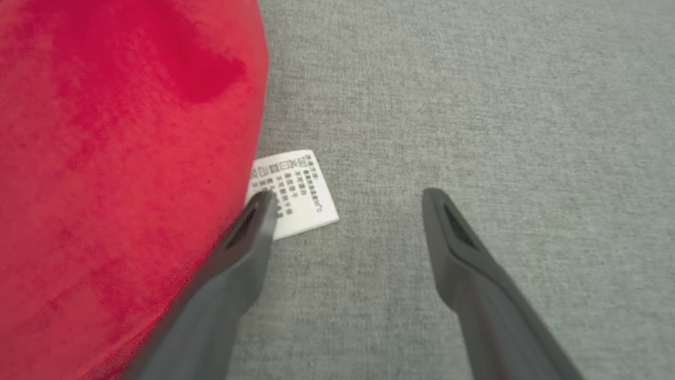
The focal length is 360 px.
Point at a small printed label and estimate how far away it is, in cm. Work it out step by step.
Pixel: (294, 191)
Opposite edges: (276, 154), (303, 232)
Size in the image = √((303 − 276)² + (232 − 154)²) = 83 px
Physical size ≈ 2.7 cm
Distance = focal length × physical size ÷ size in the image = 360 × 2.7 ÷ 83 = 11.7 cm
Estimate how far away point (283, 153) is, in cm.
11.7
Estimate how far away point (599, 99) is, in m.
0.152
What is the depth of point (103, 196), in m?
0.100
